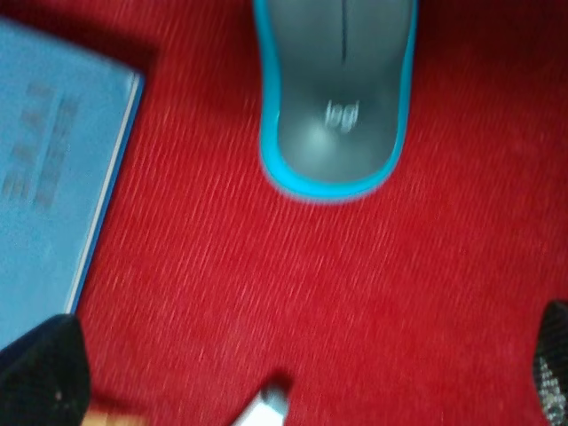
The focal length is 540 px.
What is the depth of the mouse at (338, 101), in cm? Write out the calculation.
Actual size ~ 5.3 cm
Opposite edges: (263, 101), (409, 101)
Size in pixels = 409 - 263 = 146 px
Depth = focal length * actual size / size in pixels = 540 * 5.3 / 146 = 19.6 cm
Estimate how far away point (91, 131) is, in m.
0.198
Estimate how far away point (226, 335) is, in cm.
22.5
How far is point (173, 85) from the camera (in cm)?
20.3
